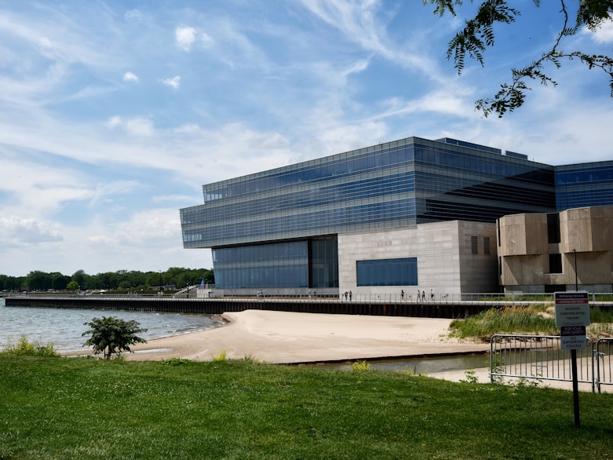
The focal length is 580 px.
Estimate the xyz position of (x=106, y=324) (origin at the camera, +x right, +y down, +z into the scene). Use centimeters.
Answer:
(-804, 380, 2311)

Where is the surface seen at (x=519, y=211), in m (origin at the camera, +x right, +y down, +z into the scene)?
(28.76, -2.48, 79.44)

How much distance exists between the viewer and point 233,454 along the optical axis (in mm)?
8221

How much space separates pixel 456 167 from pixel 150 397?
64245 millimetres

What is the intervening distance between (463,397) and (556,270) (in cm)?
4573

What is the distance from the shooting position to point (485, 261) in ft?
204

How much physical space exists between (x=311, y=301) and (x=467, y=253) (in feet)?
61.0

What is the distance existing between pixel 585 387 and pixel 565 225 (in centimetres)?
3994

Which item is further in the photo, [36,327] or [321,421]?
[36,327]

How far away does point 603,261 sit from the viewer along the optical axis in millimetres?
50834

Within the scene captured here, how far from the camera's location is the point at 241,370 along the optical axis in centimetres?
1622

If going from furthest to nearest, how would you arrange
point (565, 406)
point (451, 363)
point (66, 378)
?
point (451, 363) → point (66, 378) → point (565, 406)

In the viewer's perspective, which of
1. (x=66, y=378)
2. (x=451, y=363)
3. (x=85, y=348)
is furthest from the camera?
(x=85, y=348)

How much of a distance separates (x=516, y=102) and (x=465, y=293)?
5400cm

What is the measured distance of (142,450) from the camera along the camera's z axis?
8.36 meters

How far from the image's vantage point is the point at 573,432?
952 cm

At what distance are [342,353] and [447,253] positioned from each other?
112 ft

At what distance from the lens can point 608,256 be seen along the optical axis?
50.7 meters

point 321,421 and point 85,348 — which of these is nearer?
point 321,421

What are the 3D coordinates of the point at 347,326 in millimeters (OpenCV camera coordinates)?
(3382, 7998, 48319)

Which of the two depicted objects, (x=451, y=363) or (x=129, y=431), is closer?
(x=129, y=431)

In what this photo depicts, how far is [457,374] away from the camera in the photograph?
63.1ft

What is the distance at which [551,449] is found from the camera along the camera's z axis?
8.60 metres
